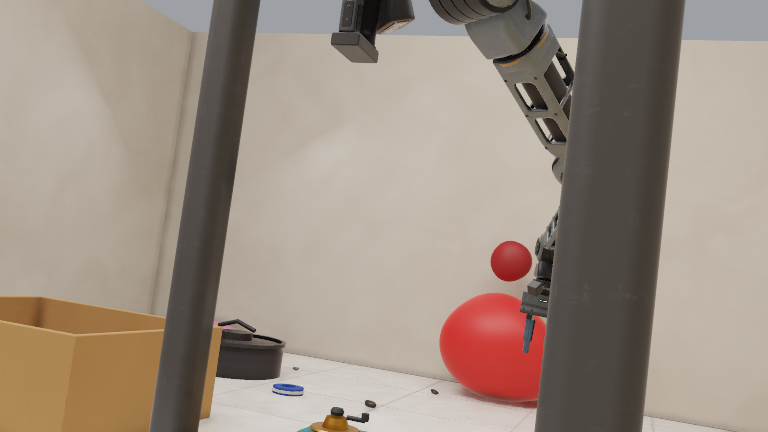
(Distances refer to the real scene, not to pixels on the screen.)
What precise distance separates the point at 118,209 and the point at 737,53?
3230 mm

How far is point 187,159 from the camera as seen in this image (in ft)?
14.376

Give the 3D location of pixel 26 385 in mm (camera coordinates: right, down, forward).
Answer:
(-833, 395, 1718)

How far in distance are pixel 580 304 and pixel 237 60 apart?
68.0cm

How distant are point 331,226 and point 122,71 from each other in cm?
138.2

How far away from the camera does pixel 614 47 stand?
37.4cm

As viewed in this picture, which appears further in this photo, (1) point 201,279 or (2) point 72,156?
(2) point 72,156

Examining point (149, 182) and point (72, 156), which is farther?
point (149, 182)

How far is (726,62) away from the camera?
137.12 inches

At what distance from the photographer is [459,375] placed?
3305mm

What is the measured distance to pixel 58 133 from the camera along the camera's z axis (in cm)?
353.8

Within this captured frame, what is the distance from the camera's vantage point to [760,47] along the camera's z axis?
3.443 meters

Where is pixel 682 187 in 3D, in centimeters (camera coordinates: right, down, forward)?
(141.0, -13.5, 348.4)

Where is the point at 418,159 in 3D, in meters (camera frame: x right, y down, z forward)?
(0.183, -0.300, 3.920)

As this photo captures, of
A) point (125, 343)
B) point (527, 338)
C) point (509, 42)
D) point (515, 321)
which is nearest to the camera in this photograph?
point (509, 42)

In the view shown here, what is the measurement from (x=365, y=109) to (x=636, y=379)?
3758 millimetres

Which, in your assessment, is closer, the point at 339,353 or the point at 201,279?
the point at 201,279

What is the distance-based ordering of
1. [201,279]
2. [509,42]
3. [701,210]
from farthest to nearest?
[701,210] → [509,42] → [201,279]

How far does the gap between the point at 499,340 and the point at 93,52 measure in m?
2.439

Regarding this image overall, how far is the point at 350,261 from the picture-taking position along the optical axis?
3.979m

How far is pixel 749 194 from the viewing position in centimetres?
338.9

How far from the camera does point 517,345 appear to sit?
315.9 centimetres

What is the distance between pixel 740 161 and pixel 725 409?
1134 millimetres
